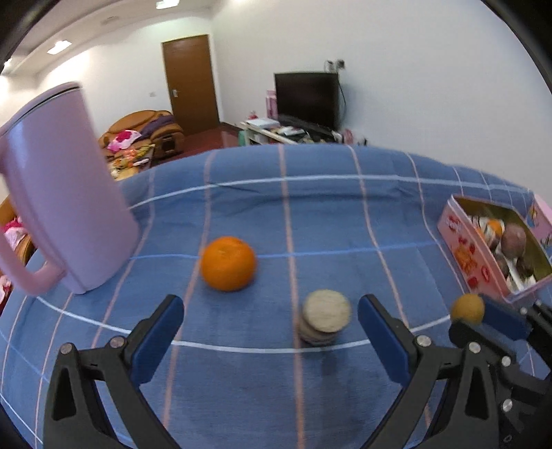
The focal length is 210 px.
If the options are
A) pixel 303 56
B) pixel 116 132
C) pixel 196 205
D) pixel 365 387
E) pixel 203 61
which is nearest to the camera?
pixel 365 387

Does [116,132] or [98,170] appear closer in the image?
[98,170]

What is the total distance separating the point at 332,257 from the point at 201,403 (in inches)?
6.46

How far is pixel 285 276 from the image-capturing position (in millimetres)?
181

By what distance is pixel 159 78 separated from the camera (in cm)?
257.2

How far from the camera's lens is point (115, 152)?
86.73 inches

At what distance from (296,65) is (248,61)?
3.466 ft

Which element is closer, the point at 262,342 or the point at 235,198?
the point at 262,342

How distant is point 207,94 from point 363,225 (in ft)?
13.890

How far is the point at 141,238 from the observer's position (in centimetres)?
23.1

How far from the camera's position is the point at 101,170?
16.4 centimetres

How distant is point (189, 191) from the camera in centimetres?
24.0

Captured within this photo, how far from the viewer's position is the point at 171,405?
0.320ft

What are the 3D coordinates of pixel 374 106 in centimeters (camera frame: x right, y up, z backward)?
(67.6, 83.9, -105.2)

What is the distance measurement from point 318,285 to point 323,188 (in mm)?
109

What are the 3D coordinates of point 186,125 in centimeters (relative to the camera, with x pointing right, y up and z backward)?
(-156.9, 209.4, -338.9)

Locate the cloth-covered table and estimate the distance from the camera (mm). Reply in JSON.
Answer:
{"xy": [311, 207], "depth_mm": 225}

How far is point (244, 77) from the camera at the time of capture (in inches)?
90.79

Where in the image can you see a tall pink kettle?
(59, 197)
